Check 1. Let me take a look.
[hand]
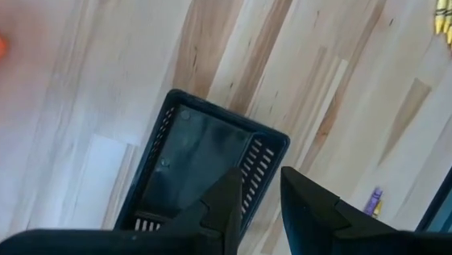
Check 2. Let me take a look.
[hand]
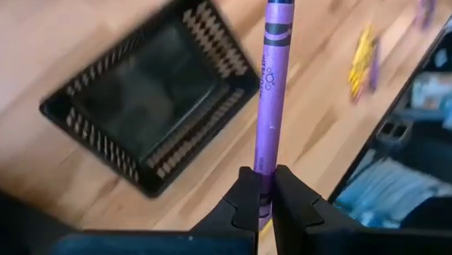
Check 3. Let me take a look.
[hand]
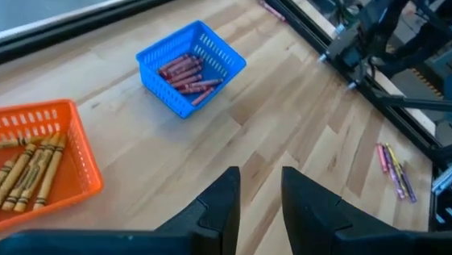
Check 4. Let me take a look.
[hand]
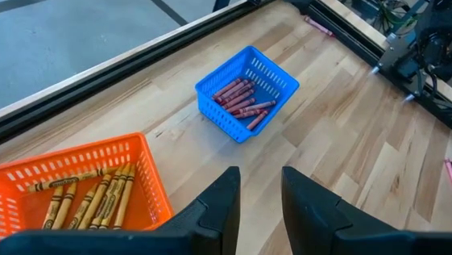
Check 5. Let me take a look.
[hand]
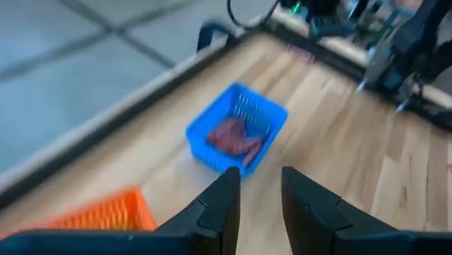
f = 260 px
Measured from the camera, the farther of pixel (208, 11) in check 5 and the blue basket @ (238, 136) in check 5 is pixel (208, 11) in check 5.
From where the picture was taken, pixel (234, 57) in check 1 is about 255 millimetres away.
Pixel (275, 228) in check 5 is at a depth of 368 millimetres.
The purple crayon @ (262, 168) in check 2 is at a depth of 95 millimetres.
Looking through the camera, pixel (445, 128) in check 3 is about 2419 millimetres away.
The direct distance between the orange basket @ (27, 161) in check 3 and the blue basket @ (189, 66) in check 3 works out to 268 millimetres.
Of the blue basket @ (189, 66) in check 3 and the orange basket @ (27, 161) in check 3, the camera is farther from the blue basket.
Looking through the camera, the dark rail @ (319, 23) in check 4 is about 677 millimetres away.
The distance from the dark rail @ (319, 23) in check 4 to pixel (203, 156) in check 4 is 511 millimetres.
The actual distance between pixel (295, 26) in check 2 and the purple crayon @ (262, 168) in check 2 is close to 298 millimetres.
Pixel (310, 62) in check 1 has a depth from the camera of 271 millimetres.
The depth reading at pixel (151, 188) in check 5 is 373 millimetres.
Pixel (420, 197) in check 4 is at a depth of 462 millimetres.
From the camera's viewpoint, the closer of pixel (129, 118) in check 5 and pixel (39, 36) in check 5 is pixel (129, 118) in check 5.
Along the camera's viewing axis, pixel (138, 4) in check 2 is 242 millimetres out.
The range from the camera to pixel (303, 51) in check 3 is 661 millimetres.
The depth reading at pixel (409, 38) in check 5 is 536 millimetres.
